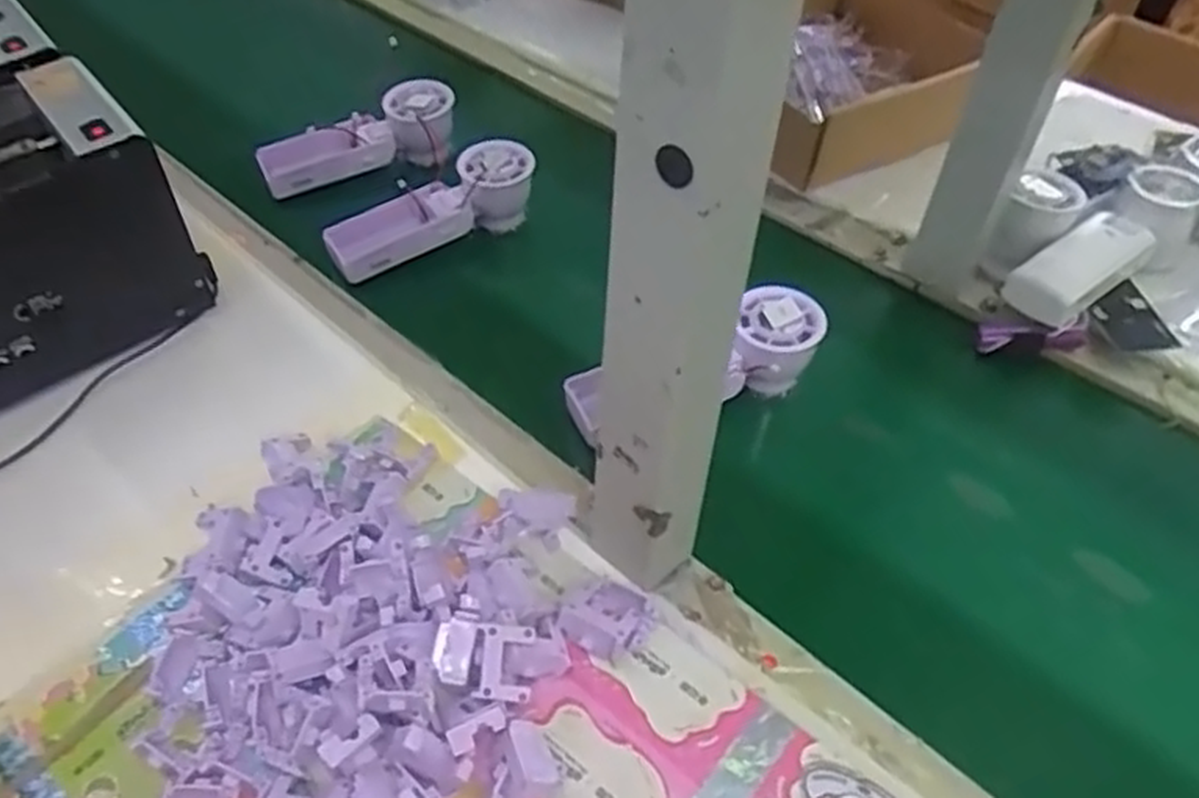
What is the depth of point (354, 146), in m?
0.787
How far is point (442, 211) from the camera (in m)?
0.701
